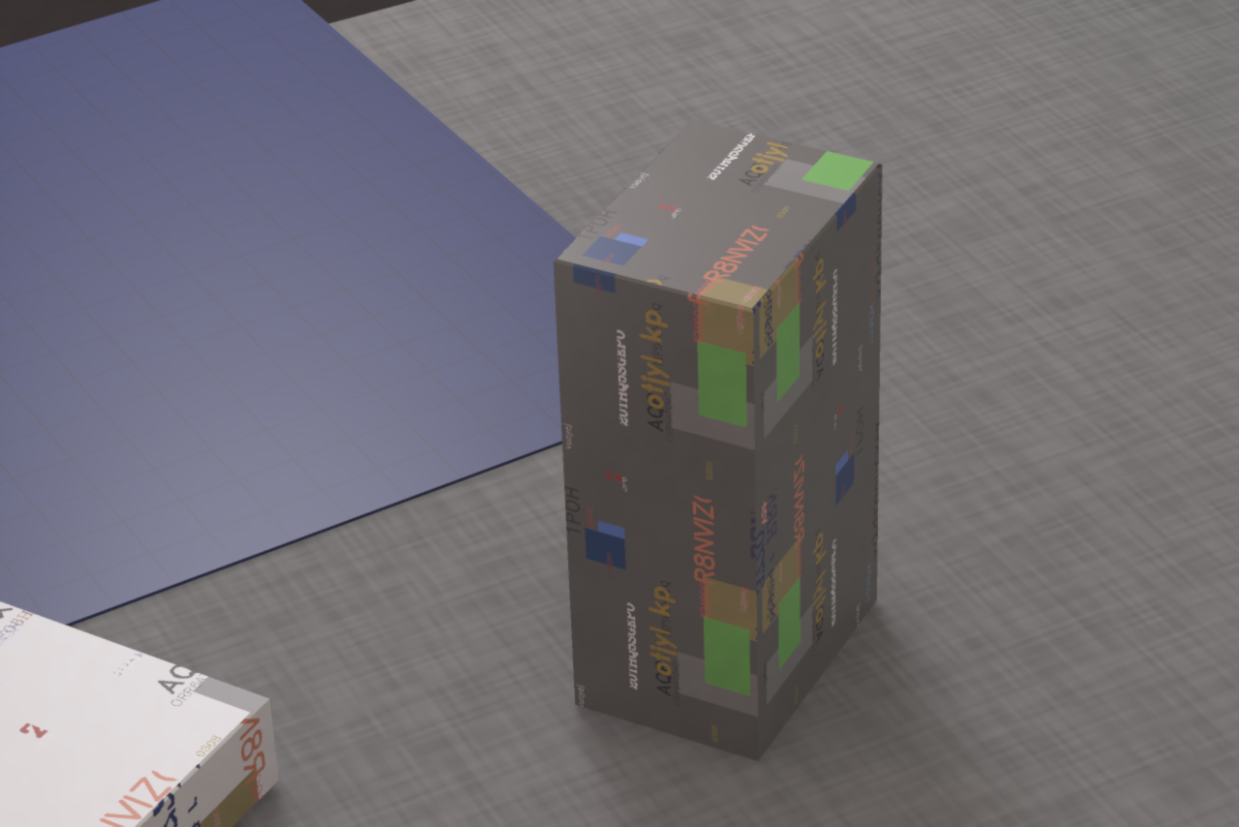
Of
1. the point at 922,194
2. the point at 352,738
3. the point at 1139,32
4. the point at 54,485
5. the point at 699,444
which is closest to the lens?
the point at 699,444

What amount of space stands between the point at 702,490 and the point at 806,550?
0.06m

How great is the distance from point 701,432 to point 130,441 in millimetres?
281

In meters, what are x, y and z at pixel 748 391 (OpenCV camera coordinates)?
(0.036, -0.006, 0.990)

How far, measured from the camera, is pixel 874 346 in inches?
42.07

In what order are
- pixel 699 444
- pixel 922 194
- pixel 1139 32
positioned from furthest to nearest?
pixel 1139 32 > pixel 922 194 > pixel 699 444

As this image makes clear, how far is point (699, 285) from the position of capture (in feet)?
3.23

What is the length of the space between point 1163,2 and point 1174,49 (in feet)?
0.13

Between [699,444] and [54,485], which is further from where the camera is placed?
[54,485]

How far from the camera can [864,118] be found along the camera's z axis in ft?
4.53

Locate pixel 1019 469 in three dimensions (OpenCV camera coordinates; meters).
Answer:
(0.134, 0.019, 1.186)

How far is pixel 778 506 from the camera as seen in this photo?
102.8cm

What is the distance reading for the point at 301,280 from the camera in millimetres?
1294

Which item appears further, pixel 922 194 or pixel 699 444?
pixel 922 194

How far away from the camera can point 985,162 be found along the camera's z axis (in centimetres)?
135.0

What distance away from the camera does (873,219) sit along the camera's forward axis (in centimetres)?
104.1

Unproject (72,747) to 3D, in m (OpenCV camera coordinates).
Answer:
(-0.158, 0.097, 1.028)

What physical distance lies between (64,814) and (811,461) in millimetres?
239

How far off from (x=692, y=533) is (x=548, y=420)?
0.638 feet

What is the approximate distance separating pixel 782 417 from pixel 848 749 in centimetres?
11.7

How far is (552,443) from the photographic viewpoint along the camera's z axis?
1.20 meters

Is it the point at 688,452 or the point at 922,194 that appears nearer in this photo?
the point at 688,452

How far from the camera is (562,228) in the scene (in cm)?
131.8
